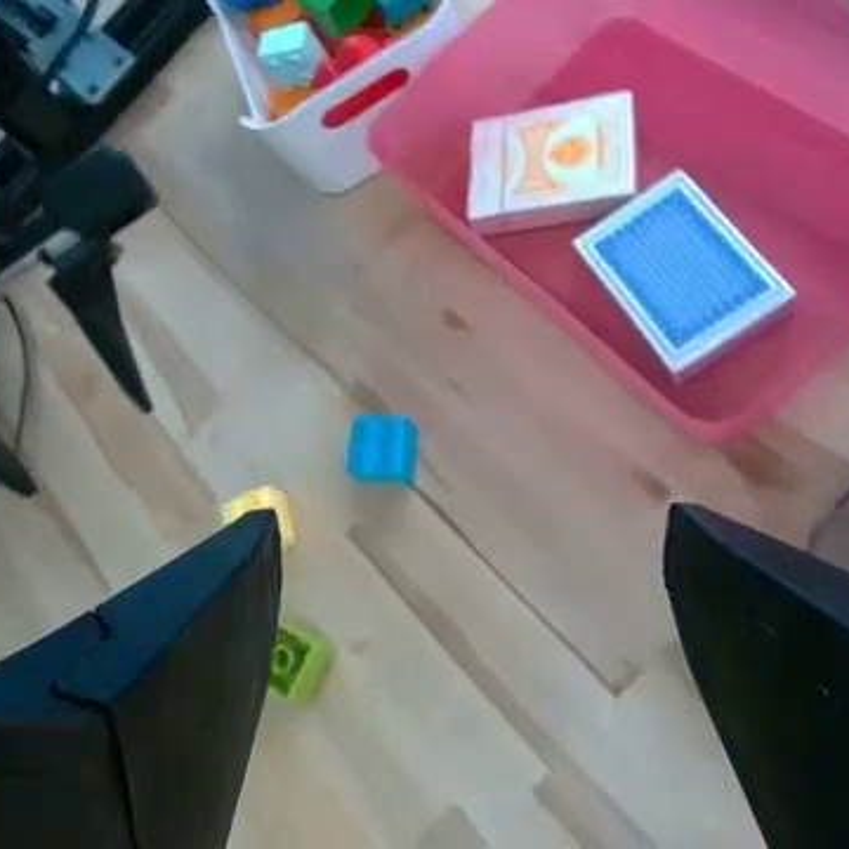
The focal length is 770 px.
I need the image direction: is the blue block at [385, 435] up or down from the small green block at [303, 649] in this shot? Up
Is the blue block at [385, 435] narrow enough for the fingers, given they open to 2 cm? No
